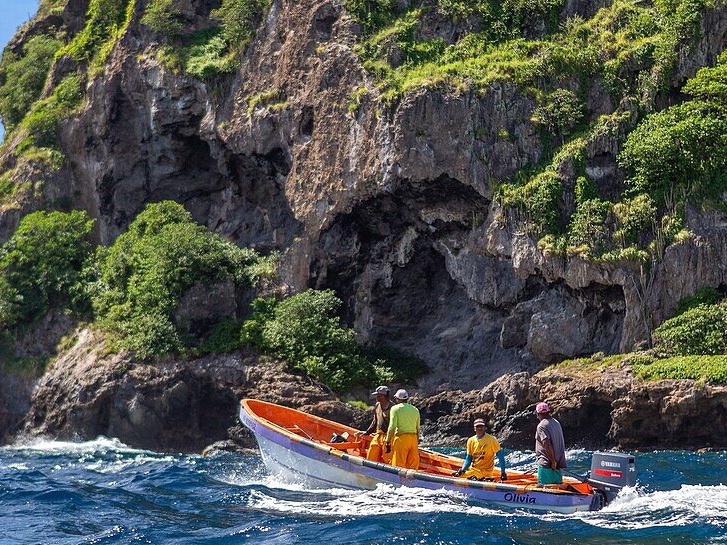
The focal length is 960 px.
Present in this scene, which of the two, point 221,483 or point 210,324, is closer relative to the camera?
point 221,483

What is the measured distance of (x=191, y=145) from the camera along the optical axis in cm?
4266

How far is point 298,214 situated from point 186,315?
5.58 meters

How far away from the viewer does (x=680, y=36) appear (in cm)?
3103

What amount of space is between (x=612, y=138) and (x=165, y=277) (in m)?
16.4

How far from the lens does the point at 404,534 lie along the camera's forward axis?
1471cm

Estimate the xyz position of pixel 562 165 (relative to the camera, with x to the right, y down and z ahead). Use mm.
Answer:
(6441, -3463, 30928)

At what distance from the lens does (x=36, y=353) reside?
129ft

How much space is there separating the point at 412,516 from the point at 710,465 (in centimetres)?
897

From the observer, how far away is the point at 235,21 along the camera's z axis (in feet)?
132

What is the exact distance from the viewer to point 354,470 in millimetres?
19255

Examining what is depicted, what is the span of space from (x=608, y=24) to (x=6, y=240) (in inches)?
1062

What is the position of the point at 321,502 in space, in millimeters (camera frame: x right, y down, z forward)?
(-800, 4390, 18446)

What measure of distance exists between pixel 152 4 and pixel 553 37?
1874 centimetres

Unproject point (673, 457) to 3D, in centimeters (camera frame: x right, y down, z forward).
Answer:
(769, 459, 2379)

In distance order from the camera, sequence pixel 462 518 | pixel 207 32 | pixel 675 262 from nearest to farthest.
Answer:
pixel 462 518 → pixel 675 262 → pixel 207 32

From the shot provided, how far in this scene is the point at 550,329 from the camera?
29.9 metres

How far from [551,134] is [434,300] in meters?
7.62

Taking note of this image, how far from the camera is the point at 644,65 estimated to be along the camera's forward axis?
31.5 m

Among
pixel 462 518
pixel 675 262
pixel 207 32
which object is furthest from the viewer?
pixel 207 32

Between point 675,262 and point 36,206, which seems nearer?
point 675,262

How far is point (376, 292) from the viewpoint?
35.4 meters
